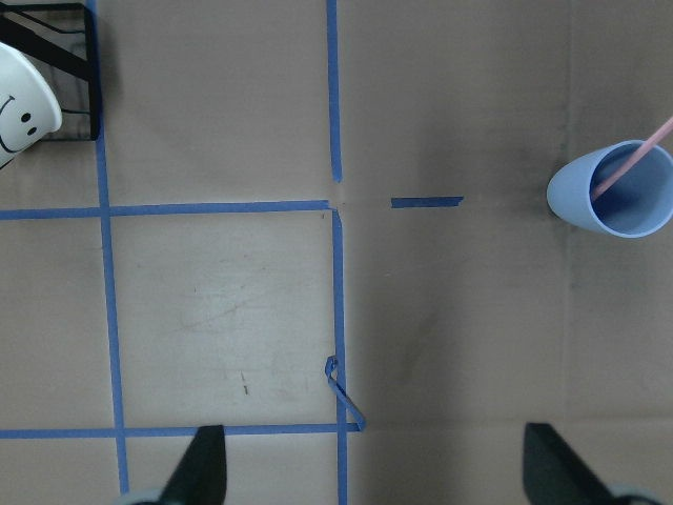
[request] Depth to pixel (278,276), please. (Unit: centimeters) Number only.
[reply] 50.8
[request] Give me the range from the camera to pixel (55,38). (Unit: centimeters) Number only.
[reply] 48.2
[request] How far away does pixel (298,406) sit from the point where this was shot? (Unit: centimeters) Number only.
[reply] 52.2
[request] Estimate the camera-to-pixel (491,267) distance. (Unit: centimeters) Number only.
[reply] 50.6
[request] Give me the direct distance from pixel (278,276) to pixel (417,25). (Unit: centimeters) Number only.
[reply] 28.8
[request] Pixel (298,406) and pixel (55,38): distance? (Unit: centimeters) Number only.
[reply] 44.9
